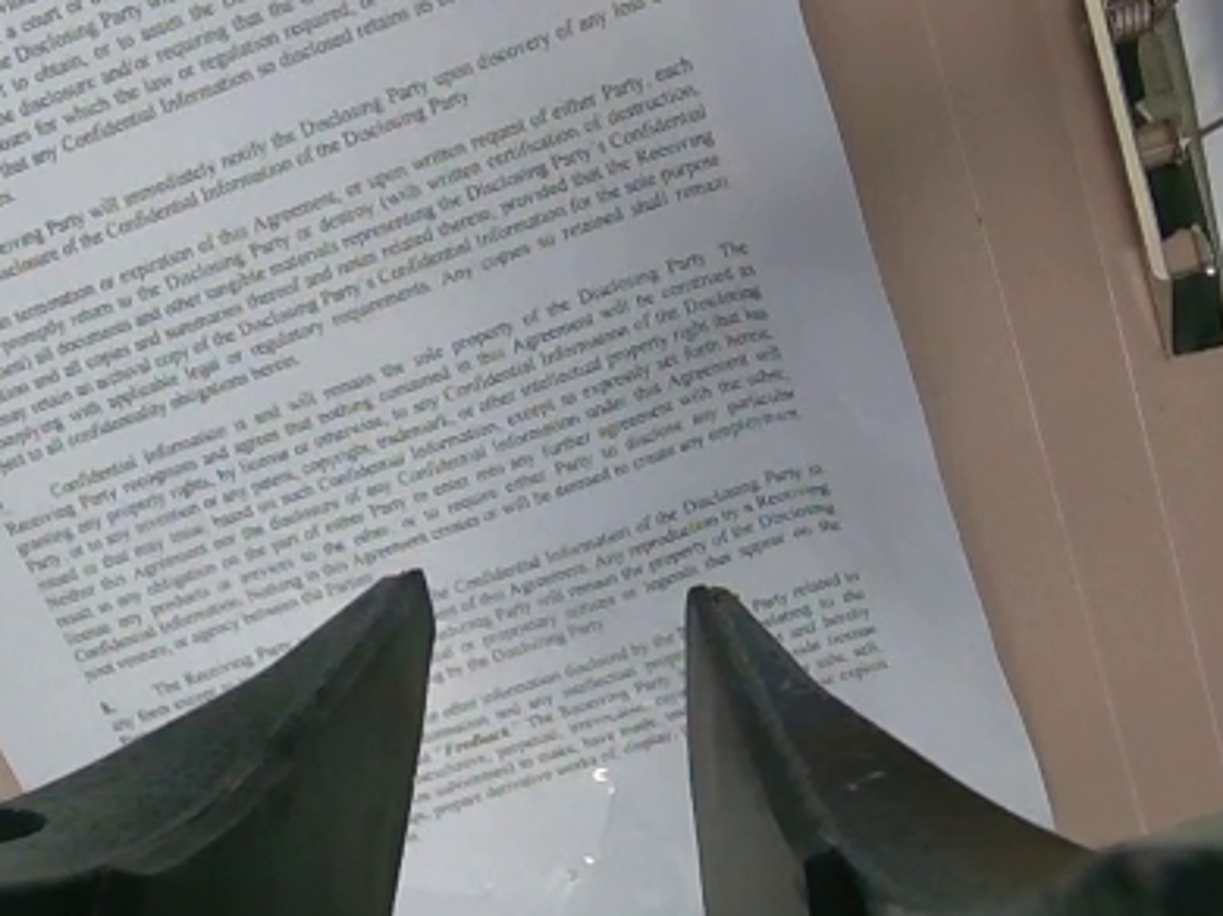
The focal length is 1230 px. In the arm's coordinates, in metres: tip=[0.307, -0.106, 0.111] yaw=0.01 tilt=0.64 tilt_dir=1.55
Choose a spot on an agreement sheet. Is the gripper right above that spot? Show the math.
Agreement sheet: pixel (246, 149)
Going straight down, the gripper lands at: (565, 430)
Offset right in the image ≈ -0.059 m
Offset up in the image ≈ 0.055 m
Image right, in the arm's axes = (cos(yaw), sin(yaw)) = (cos(0.01), sin(0.01)) = (1.000, 0.010)
Image up, in the arm's axes = (-sin(yaw), cos(yaw)) = (-0.010, 1.000)
Move = offset right × image right + offset up × image up = -0.059 × (1.000, 0.010) + 0.055 × (-0.010, 1.000) = (-0.060, 0.054) m
New position = tip + move = (0.307, -0.106) + (-0.060, 0.054) = (0.247, -0.052) m
Distance to move = √((-0.060)² + 0.054²) = 0.081 m
Lined up (within 0.02 m)? 0.081 ≥ 0.02, so no
